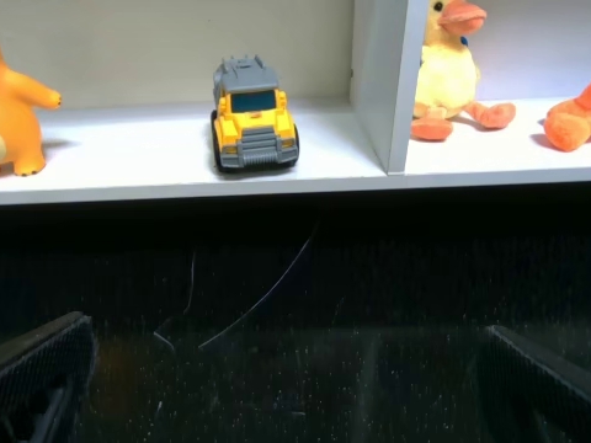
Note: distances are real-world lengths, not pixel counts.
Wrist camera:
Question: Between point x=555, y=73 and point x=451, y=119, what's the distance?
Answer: 14.2 centimetres

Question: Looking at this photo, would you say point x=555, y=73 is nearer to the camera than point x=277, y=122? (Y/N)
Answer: N

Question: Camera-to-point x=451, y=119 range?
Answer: 39.0 centimetres

